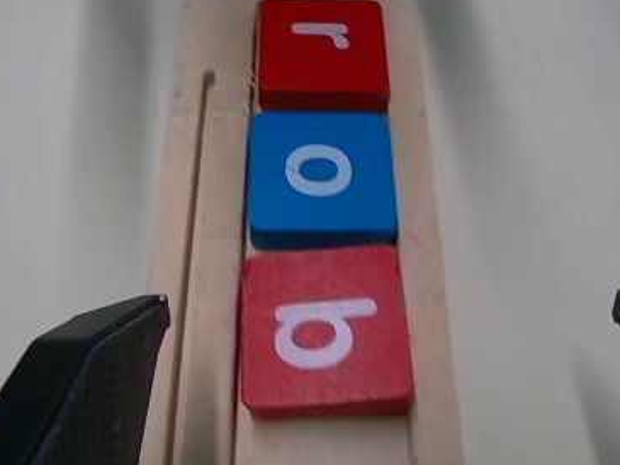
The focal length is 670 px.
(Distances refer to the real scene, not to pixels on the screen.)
measured distance the spot at (x=355, y=372) to the spot at (x=525, y=236)	0.06 m
real distance the spot at (x=422, y=131) to the spot at (x=371, y=223)	0.03 m
camera depth of the spot at (x=422, y=131)	0.15 m
the spot at (x=355, y=372) z distance from camera	0.11 m
depth reading for the spot at (x=310, y=87)	0.14 m
the spot at (x=525, y=236) camera depth	0.14 m
the spot at (x=165, y=285) to the spot at (x=310, y=87) dist	0.05 m
the spot at (x=371, y=223)/the spot at (x=576, y=226) closer to camera	The spot at (x=371, y=223)
